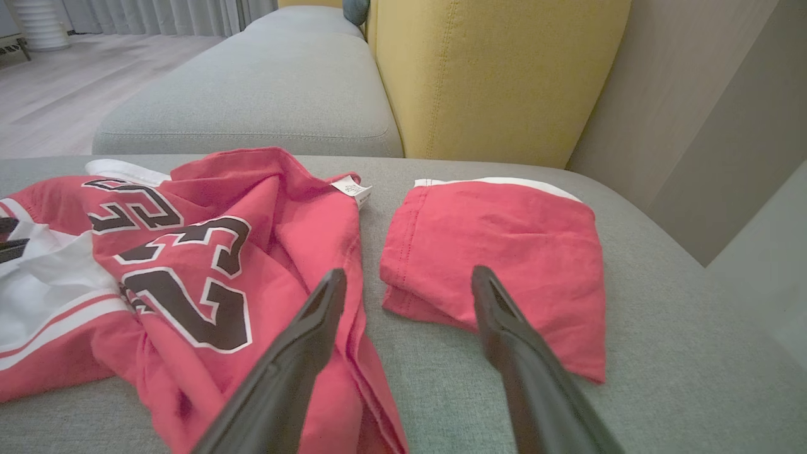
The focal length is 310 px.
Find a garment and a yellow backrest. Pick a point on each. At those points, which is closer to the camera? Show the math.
Garment: at (508, 224), depth ≈ 24.3 cm
Yellow backrest: at (494, 67), depth ≈ 46.1 cm
Compare the depths: 24.3 < 46.1
Closer: garment
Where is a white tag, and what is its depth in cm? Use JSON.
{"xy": [345, 185], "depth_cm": 29.7}
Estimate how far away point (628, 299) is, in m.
0.262
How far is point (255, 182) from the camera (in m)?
0.263
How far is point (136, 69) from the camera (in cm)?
193.5
